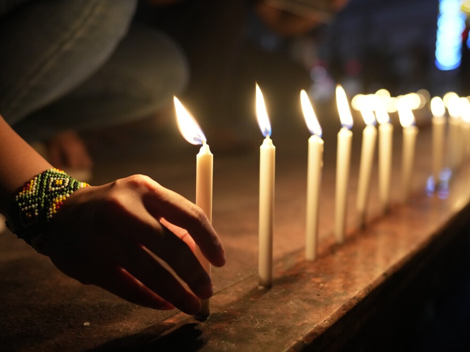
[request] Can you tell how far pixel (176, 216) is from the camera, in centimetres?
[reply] Roughly 50.5 centimetres.
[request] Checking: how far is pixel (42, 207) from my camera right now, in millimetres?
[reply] Roughly 512 millimetres.
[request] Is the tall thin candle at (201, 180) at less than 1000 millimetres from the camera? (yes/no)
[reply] Yes.
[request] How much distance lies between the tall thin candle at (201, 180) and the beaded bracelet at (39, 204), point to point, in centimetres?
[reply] Roughly 13.0 centimetres.
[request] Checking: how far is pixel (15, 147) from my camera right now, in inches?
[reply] Roughly 21.6 inches.
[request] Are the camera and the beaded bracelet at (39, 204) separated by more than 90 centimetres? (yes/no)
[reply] No.
